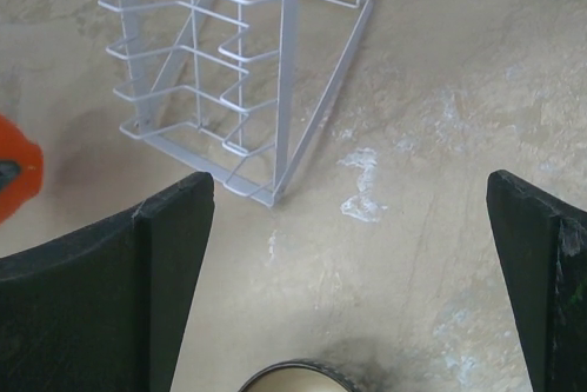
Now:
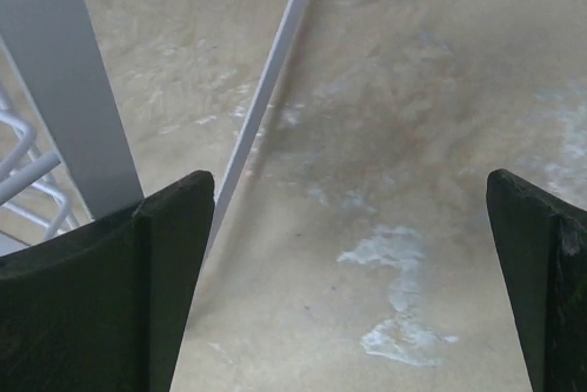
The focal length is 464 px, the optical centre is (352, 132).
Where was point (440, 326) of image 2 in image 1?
[380, 200]
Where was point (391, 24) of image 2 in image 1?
[375, 57]
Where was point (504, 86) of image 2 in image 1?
[420, 86]
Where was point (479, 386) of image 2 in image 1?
[395, 234]
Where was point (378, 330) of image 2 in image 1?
[349, 200]
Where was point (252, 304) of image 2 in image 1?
[291, 184]
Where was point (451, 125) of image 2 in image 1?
[395, 102]
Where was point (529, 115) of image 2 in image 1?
[430, 100]
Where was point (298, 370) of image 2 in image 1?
[307, 221]
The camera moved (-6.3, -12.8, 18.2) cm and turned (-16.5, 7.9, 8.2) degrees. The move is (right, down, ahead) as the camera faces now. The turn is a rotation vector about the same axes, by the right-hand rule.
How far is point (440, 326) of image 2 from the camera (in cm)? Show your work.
In image 1: (380, 200)
Lens distortion: small
Without the rotation = (380, 200) rotated by (16.5, -7.9, -8.2) degrees = (315, 66)
Disparity in y = 66 − 326 = -260 px
Pixels from centre = 66 − 132 = -66 px
Depth = (focal length × move down − pixels from centre × move ahead) / disparity = (464 × (-12.8) − (-66) × 18.2) / (-260) = (-5939.2 − (-1201.2)) / (-260) = -4738 / (-260) = 18.2 cm
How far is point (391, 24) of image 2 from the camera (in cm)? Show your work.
In image 1: (375, 57)
Lens distortion: small
Without the rotation = (375, 57) rotated by (16.5, -7.9, -8.2) degrees = (287, -90)
Disparity in y = -90 − 24 = -114 px
Pixels from centre = -90 − 132 = -222 px
Depth = (focal length × move down − pixels from centre × move ahead) / disparity = (464 × (-12.8) − (-222) × 18.2) / (-114) = (-5939.2 − (-4040.4)) / (-114) = -1898.8 / (-114) = 16.7 cm
